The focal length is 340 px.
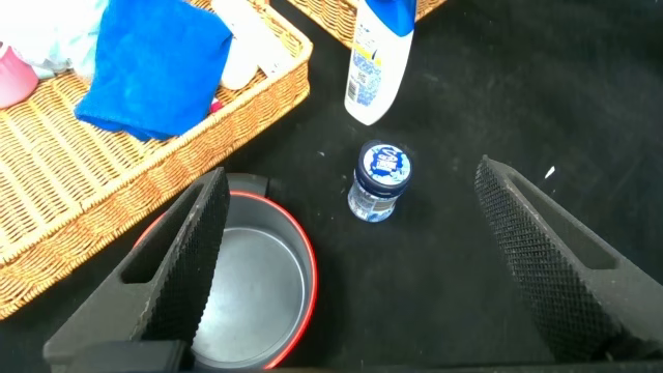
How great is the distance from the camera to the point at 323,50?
450 mm

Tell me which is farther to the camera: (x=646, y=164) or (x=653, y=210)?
(x=646, y=164)

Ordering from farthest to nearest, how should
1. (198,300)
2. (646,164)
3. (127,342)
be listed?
1. (646,164)
2. (198,300)
3. (127,342)

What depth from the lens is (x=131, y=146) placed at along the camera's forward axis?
364 mm

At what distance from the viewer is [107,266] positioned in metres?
0.313

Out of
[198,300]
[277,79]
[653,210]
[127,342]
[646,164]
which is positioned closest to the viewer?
[127,342]

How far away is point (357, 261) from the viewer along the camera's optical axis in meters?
0.323

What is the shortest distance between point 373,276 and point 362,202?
0.071 metres

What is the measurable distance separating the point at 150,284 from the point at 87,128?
382 mm

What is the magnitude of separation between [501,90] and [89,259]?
509 mm

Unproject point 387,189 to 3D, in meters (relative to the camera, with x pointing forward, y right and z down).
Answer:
(0.279, 0.052, 0.003)

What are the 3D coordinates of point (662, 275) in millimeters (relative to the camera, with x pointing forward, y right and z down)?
(338, 343, 91)

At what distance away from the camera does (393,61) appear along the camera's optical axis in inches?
12.22

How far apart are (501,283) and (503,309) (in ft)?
0.079

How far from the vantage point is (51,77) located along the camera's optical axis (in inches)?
15.67

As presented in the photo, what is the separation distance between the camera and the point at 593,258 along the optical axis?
3.22 inches

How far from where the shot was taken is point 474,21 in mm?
493

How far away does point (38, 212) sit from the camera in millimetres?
326

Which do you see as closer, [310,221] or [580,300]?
[580,300]

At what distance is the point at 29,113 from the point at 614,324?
0.512m

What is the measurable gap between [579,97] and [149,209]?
1.771ft

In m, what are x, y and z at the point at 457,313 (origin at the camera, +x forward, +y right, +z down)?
(0.308, 0.123, 0.119)

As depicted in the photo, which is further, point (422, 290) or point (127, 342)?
point (422, 290)
